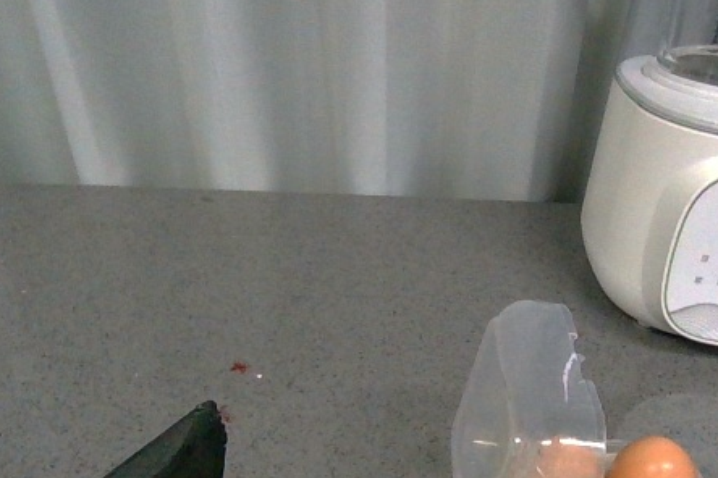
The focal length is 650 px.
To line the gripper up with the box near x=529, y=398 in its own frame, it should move 0.024 m right and 0.066 m down.
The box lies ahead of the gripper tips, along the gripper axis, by 0.087 m.
